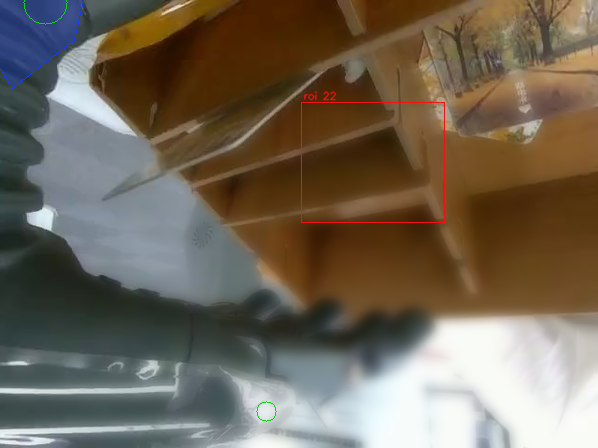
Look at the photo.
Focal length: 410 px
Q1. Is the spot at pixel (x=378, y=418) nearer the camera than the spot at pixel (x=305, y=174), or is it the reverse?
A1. That would be the spot at pixel (x=305, y=174).

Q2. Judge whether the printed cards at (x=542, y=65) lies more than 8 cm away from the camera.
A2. yes

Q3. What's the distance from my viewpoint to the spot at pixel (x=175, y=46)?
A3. 17.9 cm.

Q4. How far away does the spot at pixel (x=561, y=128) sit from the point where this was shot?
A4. I'd say 16.5 cm.

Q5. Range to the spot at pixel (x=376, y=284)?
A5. Roughly 22.0 cm.

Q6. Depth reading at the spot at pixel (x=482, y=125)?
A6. Somewhere near 17.1 cm.

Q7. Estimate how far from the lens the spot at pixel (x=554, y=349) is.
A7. About 56.4 cm.

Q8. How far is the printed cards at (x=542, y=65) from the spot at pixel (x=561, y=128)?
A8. Approximately 3.5 cm.

